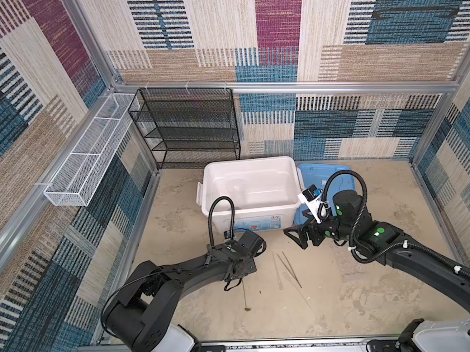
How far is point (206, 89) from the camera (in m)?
0.947
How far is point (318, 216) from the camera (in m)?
0.680
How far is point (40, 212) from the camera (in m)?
0.621
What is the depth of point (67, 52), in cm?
76.3
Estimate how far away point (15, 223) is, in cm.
56.6
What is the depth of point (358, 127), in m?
1.161
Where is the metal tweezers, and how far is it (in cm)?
(293, 274), 90.1 cm
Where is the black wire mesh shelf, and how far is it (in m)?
(177, 124), 1.109 m
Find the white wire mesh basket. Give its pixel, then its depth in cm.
(77, 184), 71.1 cm
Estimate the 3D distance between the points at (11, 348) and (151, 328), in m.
0.403
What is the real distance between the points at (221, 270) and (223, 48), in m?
0.692
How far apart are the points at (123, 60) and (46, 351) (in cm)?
85.6
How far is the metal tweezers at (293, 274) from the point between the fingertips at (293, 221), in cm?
22.7
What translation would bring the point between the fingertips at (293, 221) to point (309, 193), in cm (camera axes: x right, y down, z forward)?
3.3, -8.2, -10.6
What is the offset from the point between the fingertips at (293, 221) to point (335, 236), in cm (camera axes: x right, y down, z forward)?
9.5, 2.2, -11.0
